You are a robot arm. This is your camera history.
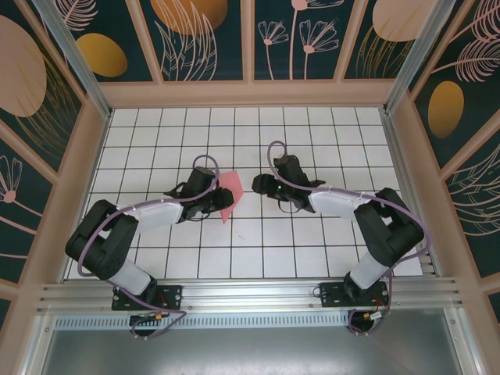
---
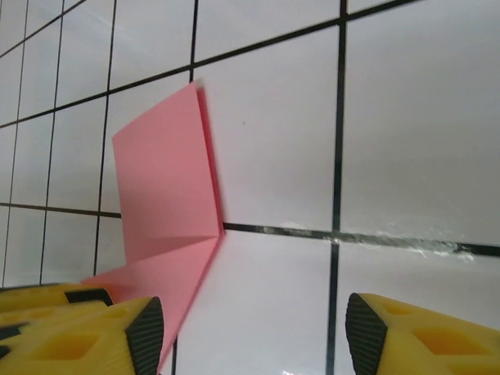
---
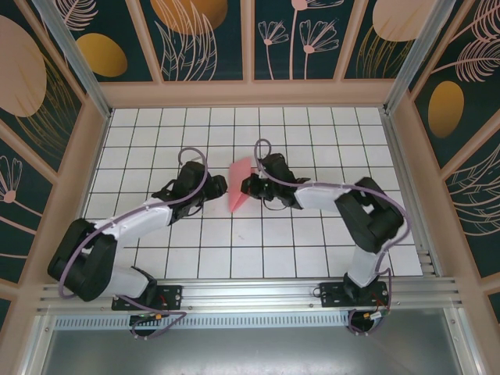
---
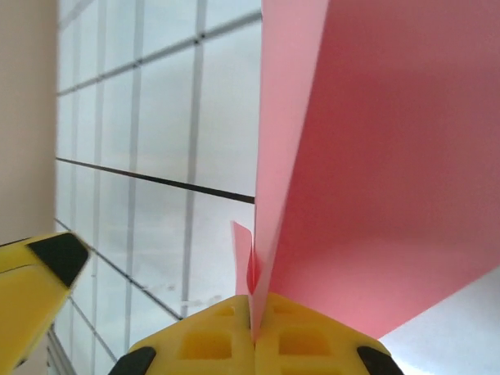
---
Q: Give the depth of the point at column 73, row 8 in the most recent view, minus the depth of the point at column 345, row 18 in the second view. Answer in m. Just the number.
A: 0.292
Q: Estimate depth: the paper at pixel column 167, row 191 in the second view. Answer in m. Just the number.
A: 0.213
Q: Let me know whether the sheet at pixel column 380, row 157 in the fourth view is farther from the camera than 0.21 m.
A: no
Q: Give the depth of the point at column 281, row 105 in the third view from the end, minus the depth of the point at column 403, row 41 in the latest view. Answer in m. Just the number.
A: 0.048
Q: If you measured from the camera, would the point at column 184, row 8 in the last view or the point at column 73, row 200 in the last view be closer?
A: point at column 184, row 8 in the last view
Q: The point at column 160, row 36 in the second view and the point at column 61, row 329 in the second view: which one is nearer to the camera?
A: point at column 61, row 329 in the second view
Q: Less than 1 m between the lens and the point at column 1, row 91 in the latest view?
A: yes
